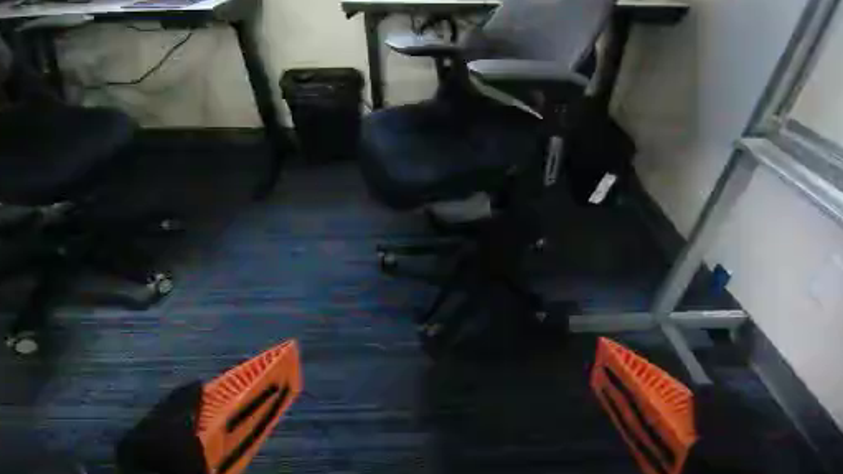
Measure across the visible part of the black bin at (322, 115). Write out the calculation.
Actual span ≈ 42.8 cm
Opposite edges: (322, 68), (322, 161)
Apparent span = 161 - 68 = 93 px
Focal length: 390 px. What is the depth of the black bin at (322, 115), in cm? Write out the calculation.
Distance = focal length × actual span / apparent span = 390 × 42.8 / 93 = 179.5 cm
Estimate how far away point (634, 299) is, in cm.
131.8
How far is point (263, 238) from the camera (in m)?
1.544
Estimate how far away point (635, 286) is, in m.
1.365
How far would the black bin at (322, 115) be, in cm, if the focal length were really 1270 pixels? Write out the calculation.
Distance = focal length × actual span / apparent span = 1270 × 42.8 / 93 = 584.5 cm
